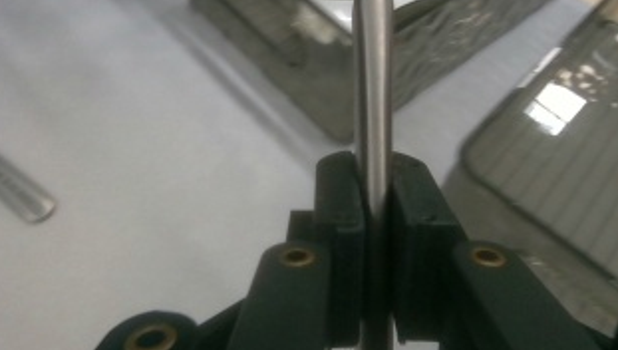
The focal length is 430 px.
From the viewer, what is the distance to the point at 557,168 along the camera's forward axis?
0.238 metres

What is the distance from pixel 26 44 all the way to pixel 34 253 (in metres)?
0.132

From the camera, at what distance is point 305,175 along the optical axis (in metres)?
0.224

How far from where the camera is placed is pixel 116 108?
0.773 feet

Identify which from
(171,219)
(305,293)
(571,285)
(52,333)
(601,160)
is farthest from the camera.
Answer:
(601,160)

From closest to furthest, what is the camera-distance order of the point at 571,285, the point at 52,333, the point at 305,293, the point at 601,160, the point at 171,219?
the point at 305,293
the point at 571,285
the point at 52,333
the point at 171,219
the point at 601,160

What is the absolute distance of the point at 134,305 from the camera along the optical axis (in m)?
0.187

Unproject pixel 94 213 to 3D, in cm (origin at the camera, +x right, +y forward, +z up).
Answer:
(-9.9, 20.5, -1.8)

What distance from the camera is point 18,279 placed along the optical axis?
18.8 centimetres

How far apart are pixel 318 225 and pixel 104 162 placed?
176mm

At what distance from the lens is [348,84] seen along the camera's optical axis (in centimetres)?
18.8

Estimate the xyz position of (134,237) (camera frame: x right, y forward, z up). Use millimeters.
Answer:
(-79, 201, -28)

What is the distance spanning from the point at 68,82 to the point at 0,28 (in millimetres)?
61

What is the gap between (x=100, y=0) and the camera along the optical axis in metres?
0.276

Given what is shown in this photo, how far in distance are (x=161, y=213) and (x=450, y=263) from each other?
16.6cm

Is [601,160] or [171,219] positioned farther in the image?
[601,160]

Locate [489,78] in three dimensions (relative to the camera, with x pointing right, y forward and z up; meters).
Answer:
(0.116, 0.269, 0.062)

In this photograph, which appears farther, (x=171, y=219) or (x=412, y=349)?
(x=171, y=219)

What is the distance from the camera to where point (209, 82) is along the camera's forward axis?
0.818 ft

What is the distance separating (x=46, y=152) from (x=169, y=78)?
2.88 inches

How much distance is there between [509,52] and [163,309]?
0.259m

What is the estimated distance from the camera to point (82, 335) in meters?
0.180

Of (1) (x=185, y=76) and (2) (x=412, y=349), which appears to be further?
(1) (x=185, y=76)
